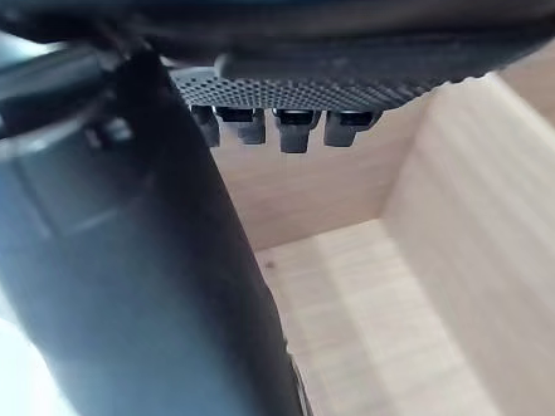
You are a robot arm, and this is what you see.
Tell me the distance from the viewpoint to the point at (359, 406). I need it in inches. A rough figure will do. Around 14 inches.
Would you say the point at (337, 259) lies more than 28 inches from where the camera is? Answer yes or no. No.
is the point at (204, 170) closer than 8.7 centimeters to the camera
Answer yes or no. Yes.
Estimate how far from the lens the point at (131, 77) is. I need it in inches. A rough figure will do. Around 2 inches.
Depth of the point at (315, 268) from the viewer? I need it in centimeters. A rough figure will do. Around 43 centimeters.
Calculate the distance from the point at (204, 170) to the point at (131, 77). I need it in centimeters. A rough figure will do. Around 2 centimeters.
